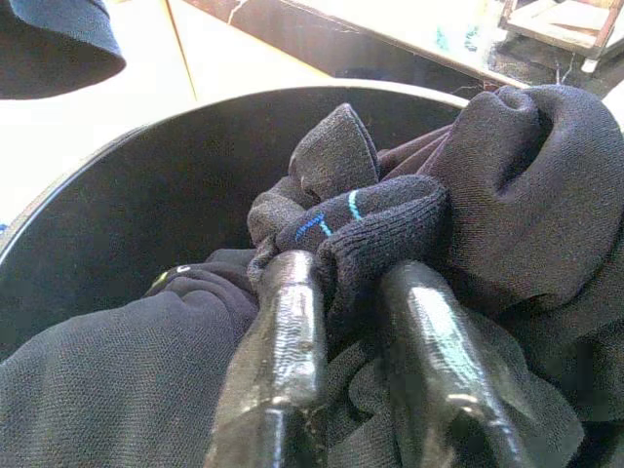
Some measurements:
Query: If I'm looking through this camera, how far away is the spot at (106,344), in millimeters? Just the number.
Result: 121
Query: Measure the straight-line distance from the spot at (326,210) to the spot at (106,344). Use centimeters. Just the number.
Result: 8
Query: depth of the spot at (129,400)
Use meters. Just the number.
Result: 0.11
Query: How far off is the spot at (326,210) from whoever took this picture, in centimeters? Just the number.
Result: 11
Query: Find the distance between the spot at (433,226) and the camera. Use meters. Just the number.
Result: 0.10
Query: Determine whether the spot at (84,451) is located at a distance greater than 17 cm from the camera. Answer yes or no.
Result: no
